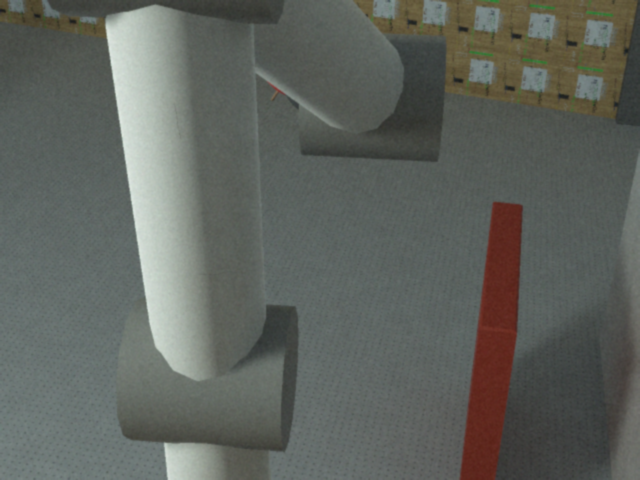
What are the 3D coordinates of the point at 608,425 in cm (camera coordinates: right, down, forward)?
(61.9, 39.8, 190.5)

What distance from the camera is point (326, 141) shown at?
1.791 feet

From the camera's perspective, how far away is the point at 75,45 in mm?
4140

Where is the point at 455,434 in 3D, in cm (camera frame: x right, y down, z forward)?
(28.9, 41.5, 189.6)

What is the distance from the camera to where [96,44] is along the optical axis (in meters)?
4.156

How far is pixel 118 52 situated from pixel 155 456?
157.8 cm

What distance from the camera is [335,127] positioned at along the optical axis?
538 millimetres

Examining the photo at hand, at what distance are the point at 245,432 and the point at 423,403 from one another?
1564mm

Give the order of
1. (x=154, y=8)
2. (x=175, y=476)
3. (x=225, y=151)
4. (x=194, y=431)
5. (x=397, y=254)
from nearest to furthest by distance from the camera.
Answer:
(x=154, y=8) → (x=225, y=151) → (x=194, y=431) → (x=175, y=476) → (x=397, y=254)

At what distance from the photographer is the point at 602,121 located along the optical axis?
341.7 centimetres

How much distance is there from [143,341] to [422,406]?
157.4cm

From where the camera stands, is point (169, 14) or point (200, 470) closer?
point (169, 14)

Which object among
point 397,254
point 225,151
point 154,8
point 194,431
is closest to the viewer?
point 154,8

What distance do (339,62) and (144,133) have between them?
12.0 centimetres

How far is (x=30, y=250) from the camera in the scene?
2533mm

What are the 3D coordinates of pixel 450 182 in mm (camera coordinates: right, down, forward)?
(433, -191, 2944)

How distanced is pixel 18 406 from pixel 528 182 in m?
1.773

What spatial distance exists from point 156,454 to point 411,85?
1.466m

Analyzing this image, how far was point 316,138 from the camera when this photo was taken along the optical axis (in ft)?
1.789

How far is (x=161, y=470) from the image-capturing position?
179.5 centimetres

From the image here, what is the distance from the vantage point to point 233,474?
1.629 ft

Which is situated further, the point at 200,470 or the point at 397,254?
the point at 397,254
